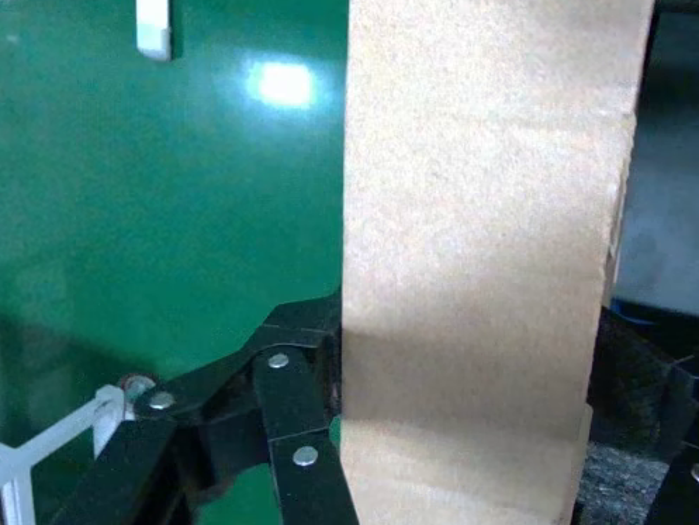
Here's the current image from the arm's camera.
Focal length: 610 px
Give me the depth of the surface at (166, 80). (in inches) Maybe 42.4 inches.
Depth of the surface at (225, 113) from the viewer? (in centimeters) Estimated at 105.6 centimeters.
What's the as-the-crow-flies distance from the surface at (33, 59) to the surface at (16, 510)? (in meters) I get 0.802 meters.
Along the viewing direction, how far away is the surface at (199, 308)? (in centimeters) Estimated at 125.7 centimeters.
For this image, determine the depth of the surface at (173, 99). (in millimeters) About 1087 millimeters from the camera.
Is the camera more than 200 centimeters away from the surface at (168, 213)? No
